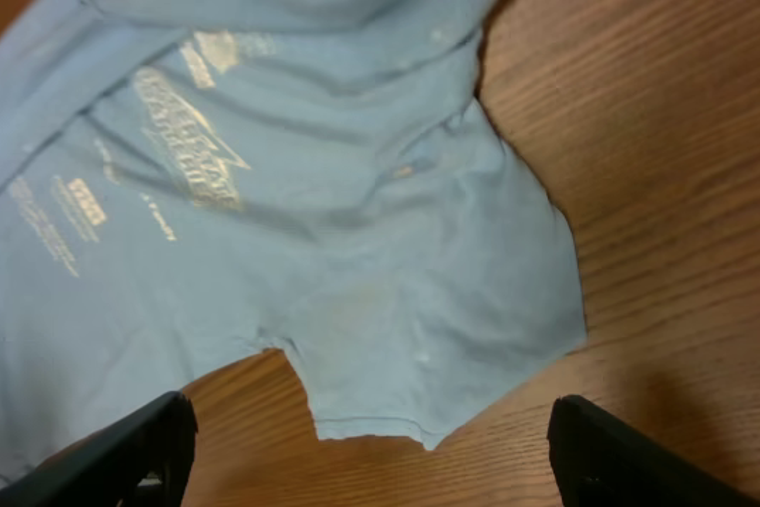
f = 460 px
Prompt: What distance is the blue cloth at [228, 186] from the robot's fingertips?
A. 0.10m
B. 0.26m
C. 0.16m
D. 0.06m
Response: B.

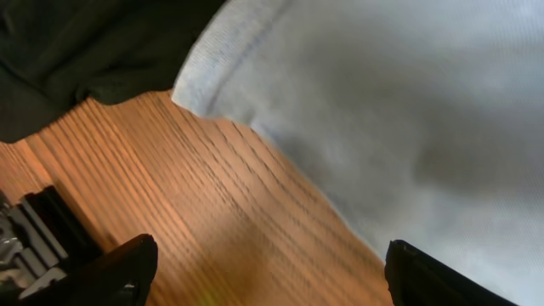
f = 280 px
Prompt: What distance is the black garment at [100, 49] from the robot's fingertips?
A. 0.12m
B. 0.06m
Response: A.

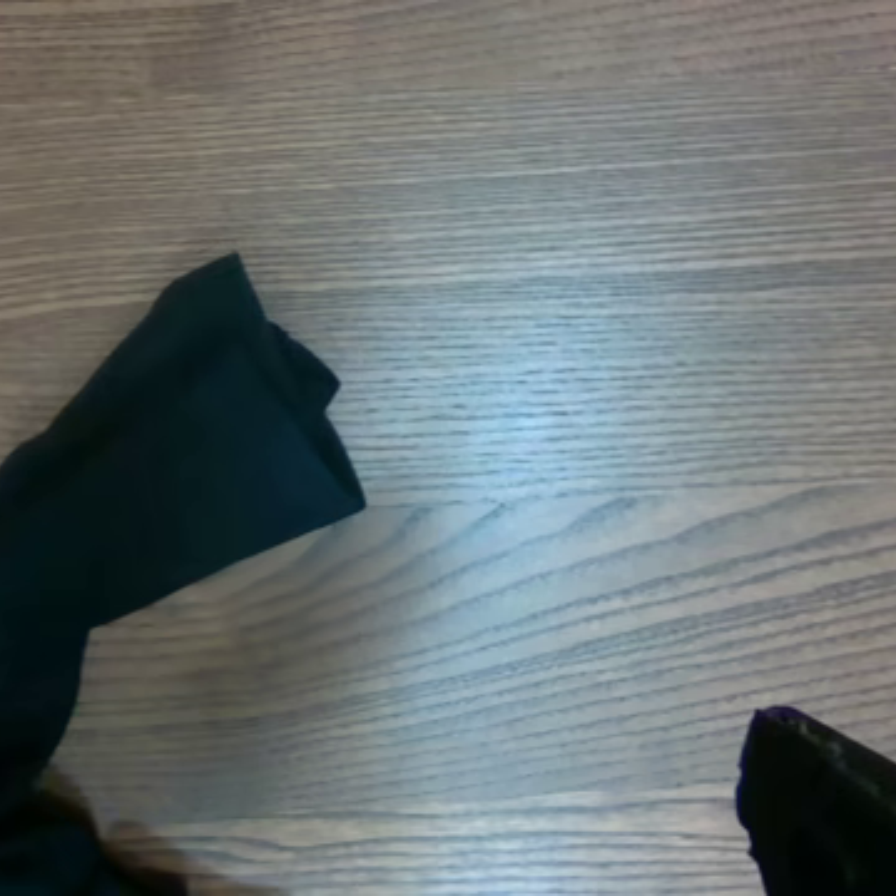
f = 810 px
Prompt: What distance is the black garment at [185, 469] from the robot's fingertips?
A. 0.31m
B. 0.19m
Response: B.

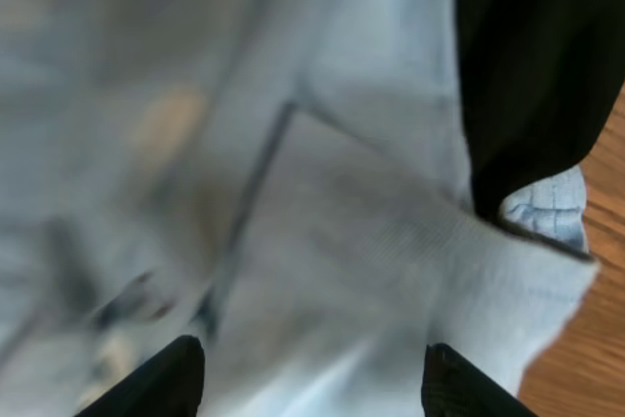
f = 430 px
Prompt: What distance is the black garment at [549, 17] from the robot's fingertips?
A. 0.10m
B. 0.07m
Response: A.

